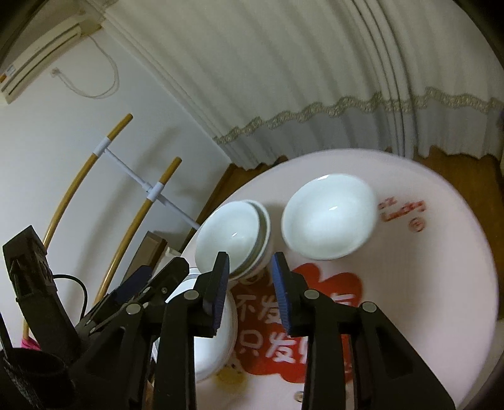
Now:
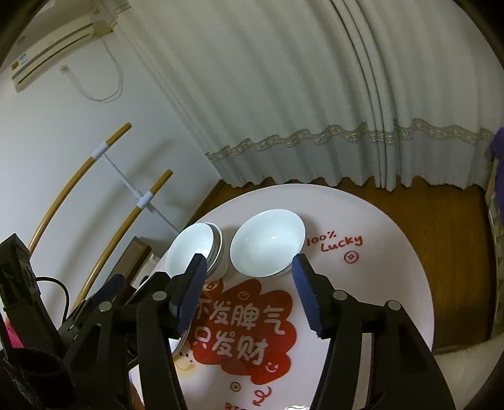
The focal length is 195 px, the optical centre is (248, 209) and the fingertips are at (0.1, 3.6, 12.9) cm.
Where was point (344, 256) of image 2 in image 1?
[409, 224]
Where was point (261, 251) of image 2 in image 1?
[319, 226]
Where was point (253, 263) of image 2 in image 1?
[309, 243]
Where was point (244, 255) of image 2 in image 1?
[299, 232]
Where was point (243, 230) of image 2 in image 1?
[294, 202]
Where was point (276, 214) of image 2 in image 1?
[333, 180]
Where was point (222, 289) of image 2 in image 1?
[269, 280]
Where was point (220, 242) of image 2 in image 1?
[265, 220]
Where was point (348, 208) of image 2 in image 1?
[402, 172]
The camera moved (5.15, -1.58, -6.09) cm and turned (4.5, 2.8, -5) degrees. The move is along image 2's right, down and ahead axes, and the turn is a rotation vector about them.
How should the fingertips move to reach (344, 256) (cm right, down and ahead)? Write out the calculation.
Same point in image 1: (409, 224)
Lens distortion: too large to triangulate
Depth by eye ≈ 24.5 cm
Right of the camera ≈ 13.5 cm
Down from the camera ≈ 6.6 cm
Offset = (right, down, depth) - fingertips = (13.5, 6.6, 24.5) - (0.1, 3.6, 12.9) = (13.4, 3.0, 11.6) cm
Between the fingers? no
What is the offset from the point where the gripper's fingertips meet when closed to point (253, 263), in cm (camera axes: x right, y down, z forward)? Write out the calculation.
Same point in image 1: (309, 243)
Lens distortion: small
With the camera's turn undone = (309, 243) rotated by (-4.5, -2.8, 5) degrees = (296, 263)
Shift in x = 296 - 253 = 43 px
Pixels from centre = 296 - 248 = 48 px
Depth = (focal length · move right - pixels from centre · move ahead) / shift = (195 · 5.15 - 48 · (-6.09)) / 43 = (1004.25 - (-292.32)) / 43 = 1296.57 / 43 = 30.2 cm
Right of the camera ≈ 0.9 cm
Down from the camera ≈ 8.6 cm
Offset = (right, down, depth) - fingertips = (0.9, 8.6, 30.2) - (0.1, 3.6, 12.9) = (0.8, 5.0, 17.3) cm
Between the fingers? no
